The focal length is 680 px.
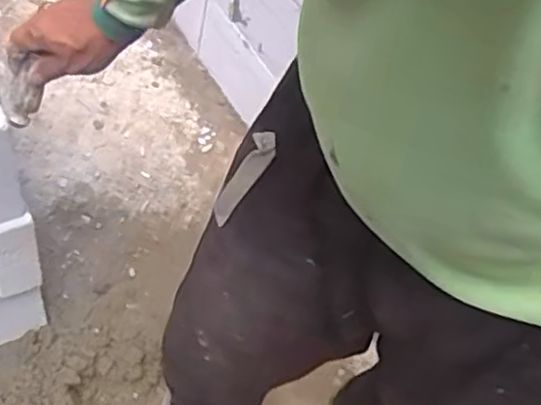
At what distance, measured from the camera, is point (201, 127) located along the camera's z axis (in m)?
1.52

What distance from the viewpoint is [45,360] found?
1.14m

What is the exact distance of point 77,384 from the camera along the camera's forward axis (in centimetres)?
113.5

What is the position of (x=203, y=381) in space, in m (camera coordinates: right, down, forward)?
(-0.078, 0.202, 0.780)

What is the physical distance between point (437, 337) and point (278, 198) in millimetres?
150

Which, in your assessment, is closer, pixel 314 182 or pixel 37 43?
pixel 314 182

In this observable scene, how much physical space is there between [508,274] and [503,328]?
0.09m

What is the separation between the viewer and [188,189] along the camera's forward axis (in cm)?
143.0

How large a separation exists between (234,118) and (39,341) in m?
0.66

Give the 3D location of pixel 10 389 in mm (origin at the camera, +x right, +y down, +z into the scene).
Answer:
(-425, 306, 1077)

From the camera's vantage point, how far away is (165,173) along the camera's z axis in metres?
1.45

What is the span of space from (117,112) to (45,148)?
0.664ft

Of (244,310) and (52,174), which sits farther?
(52,174)

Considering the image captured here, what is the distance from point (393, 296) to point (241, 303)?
7.64 inches

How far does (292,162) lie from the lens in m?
0.52

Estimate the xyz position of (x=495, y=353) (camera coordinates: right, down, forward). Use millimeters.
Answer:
(150, 103, 506)

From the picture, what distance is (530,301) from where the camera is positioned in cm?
41.8

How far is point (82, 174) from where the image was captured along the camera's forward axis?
1422 millimetres

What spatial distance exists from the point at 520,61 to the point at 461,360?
32.9 centimetres

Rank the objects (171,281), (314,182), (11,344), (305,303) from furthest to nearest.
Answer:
(171,281)
(11,344)
(305,303)
(314,182)

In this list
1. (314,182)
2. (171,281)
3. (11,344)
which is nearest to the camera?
(314,182)

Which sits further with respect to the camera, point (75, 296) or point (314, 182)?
point (75, 296)

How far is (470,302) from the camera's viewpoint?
0.44 meters
